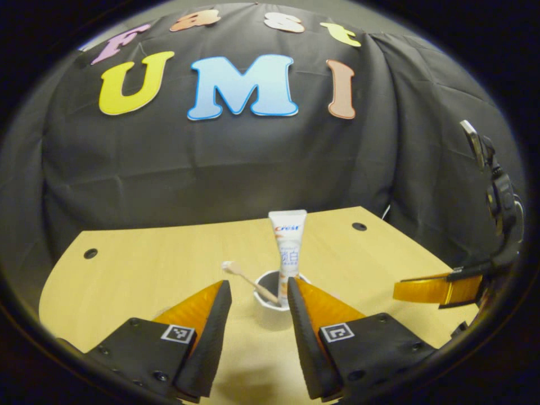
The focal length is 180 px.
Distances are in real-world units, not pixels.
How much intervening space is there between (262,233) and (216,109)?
19.84 inches

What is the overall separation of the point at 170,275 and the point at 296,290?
0.331 m

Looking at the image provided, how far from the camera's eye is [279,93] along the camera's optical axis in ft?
1.865

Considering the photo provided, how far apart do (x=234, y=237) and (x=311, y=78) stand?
76.1cm

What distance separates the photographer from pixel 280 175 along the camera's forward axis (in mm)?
675

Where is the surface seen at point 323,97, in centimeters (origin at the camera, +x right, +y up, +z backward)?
(23.1, 50.0, -61.1)

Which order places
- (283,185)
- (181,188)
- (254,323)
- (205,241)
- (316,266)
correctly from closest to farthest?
(254,323), (316,266), (205,241), (181,188), (283,185)

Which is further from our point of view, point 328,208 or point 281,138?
point 328,208

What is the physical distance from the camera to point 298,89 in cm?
57.9

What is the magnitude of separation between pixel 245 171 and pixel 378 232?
53.4cm

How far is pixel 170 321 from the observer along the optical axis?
67 mm

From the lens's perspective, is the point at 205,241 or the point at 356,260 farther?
the point at 205,241

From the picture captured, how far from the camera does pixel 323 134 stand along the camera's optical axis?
672 mm

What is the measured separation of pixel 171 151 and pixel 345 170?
714mm

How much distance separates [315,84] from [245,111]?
336 millimetres

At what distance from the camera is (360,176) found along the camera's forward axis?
78.5cm

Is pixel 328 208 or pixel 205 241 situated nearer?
pixel 205 241

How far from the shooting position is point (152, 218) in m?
0.571

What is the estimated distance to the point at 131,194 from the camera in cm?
52.2

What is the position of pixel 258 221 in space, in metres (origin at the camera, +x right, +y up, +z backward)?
(-0.038, -0.072, -0.598)

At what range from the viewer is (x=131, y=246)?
389 mm

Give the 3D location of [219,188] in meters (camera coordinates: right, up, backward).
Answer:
(-0.180, 0.059, -0.620)

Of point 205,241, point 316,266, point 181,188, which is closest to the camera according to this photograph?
point 316,266
